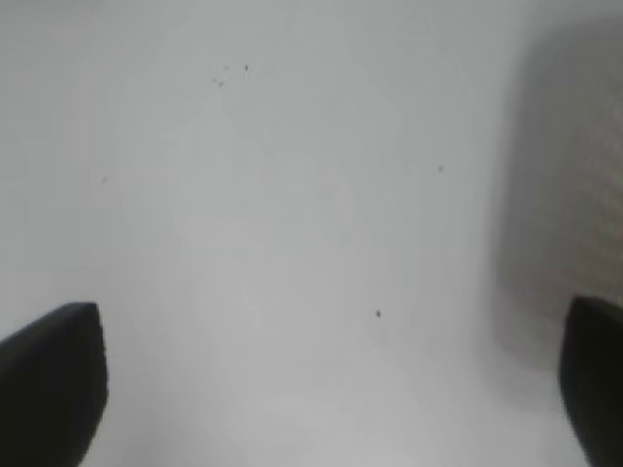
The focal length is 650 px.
Need the farther of the spot at pixel (218, 399) and the spot at pixel (0, 45) from the camera. Answer in JSON.
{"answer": "spot at pixel (218, 399)"}
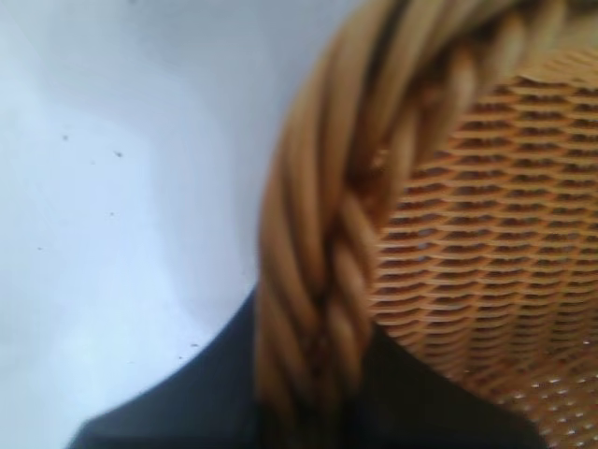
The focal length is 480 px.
Need the farther of the spot at pixel (21, 212) and the spot at pixel (429, 331) from the camera. Answer in JSON.
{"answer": "spot at pixel (429, 331)"}
